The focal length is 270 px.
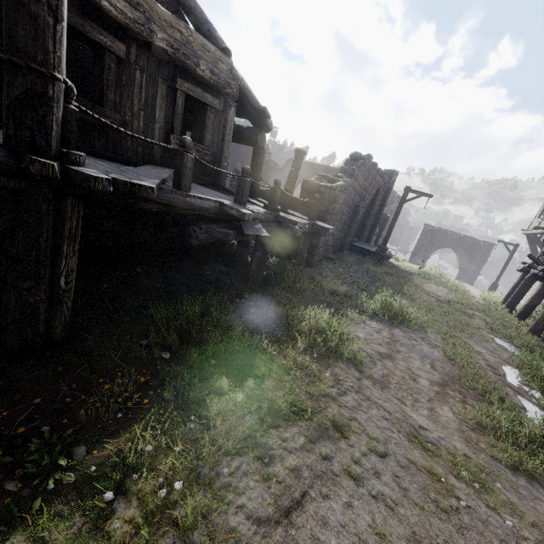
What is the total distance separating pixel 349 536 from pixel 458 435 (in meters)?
2.43

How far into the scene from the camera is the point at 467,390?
4.87 meters

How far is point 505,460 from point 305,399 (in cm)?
264

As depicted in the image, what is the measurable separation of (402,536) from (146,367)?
3.09 m

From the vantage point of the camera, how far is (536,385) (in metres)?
5.75

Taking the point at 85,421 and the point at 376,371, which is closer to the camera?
the point at 85,421

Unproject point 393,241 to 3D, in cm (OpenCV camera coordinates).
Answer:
(3290, -814, 7338)

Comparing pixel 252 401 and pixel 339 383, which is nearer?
pixel 252 401

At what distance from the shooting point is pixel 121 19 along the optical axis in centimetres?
461

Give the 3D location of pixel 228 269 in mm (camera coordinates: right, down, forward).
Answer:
(-1171, -80, 7277)

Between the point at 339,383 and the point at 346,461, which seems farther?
the point at 339,383

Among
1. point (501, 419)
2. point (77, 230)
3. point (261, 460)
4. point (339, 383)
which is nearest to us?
point (261, 460)

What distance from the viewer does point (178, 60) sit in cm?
563

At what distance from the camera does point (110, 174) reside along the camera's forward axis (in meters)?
3.12

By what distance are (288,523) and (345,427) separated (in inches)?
51.9

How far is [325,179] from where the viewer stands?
36.4 feet

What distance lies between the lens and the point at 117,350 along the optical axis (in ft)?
11.7

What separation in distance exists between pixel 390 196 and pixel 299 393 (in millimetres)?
37430

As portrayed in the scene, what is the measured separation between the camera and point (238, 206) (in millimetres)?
5039

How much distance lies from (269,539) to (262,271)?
18.4 feet

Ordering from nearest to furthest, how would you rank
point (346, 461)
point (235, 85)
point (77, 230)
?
point (346, 461)
point (77, 230)
point (235, 85)

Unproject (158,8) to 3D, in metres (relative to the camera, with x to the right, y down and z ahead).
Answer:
(-2.12, -4.90, 5.07)

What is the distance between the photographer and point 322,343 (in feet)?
15.5
